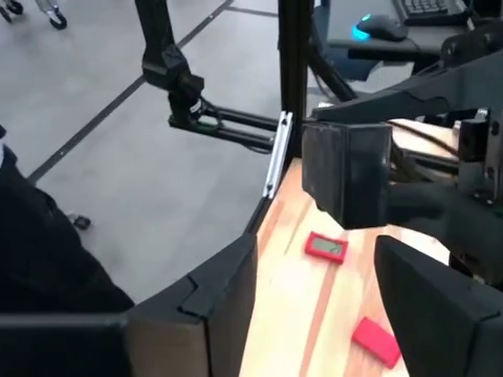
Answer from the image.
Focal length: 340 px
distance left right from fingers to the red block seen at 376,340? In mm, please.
108 millimeters to the right
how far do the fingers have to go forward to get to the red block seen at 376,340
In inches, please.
about 9.7 inches
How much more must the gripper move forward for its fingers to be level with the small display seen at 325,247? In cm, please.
about 37.6 centimeters
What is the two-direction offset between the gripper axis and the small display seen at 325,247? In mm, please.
52 millimeters to the right; 219 millimeters down
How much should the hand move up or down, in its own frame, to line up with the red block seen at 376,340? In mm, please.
282 millimeters down
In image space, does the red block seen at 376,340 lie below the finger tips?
yes
